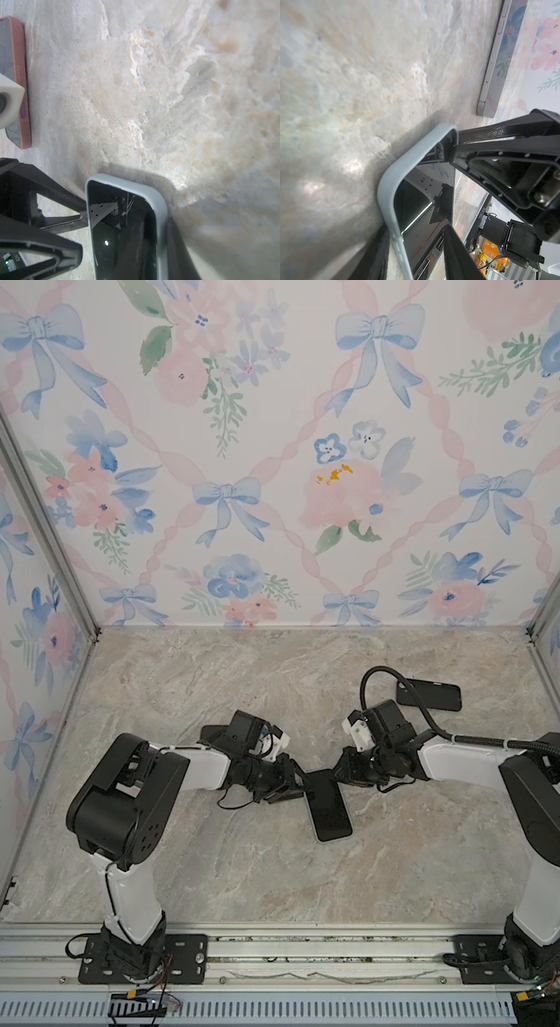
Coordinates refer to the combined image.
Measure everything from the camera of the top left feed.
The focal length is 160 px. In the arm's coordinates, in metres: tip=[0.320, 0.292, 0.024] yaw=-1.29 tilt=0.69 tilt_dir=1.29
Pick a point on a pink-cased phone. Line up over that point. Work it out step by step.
Pink-cased phone: at (22, 60)
Spot straight below the gripper: (153, 229)
Offset right in the picture ≈ -0.189 m
Offset up in the picture ≈ 0.126 m
Picture right, in the arm's axes = (cos(yaw), sin(yaw)) = (cos(-1.29), sin(-1.29)) = (0.277, -0.961)
Picture up, in the arm's axes = (-sin(yaw), cos(yaw)) = (0.961, 0.277)
Move = offset right × picture right + offset up × picture up = -0.189 × (0.277, -0.961) + 0.126 × (0.961, 0.277) = (0.069, 0.217) m
New position = tip + move = (0.320, 0.292) + (0.069, 0.217) = (0.389, 0.509) m
Distance to move = √(0.069² + 0.217²) = 0.228 m
Lined up already (within 0.02 m)? 0.228 ≥ 0.02, so no
